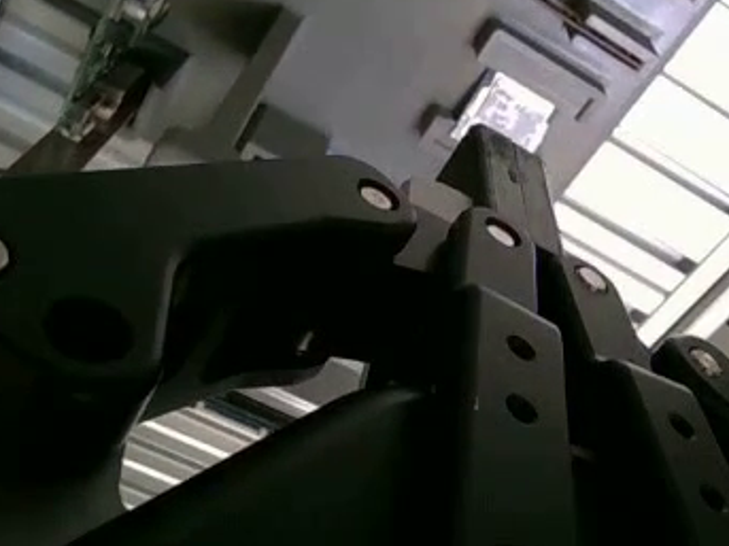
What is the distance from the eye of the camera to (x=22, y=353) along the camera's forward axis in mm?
68

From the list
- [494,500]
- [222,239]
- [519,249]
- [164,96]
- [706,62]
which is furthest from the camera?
[164,96]

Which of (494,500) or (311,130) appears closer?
(494,500)

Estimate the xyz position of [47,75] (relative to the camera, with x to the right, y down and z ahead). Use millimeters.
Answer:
(-143, -90, 393)

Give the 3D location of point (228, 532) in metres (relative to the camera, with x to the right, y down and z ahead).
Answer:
(-0.010, 0.020, 0.067)

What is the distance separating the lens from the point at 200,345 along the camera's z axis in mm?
99

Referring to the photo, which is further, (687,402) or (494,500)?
(687,402)

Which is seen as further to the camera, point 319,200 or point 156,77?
point 156,77

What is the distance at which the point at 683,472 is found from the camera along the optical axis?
81 millimetres

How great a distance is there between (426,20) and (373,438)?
293mm

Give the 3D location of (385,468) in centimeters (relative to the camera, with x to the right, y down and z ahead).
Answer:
(0.2, 1.8, 7.9)

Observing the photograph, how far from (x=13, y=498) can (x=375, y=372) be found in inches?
1.97

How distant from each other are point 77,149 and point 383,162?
139mm

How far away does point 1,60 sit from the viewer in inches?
15.37

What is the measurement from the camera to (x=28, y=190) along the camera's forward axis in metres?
0.085

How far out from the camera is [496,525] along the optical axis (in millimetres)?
67

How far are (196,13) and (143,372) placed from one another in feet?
1.031

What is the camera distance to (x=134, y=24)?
0.299 m

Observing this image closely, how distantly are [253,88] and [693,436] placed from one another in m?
0.230

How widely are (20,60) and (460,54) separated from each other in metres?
0.199

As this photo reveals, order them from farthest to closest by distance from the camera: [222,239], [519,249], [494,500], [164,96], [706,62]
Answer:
[164,96] > [706,62] > [519,249] > [222,239] > [494,500]

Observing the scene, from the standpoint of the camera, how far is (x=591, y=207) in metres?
0.399

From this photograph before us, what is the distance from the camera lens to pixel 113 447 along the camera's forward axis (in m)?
0.077
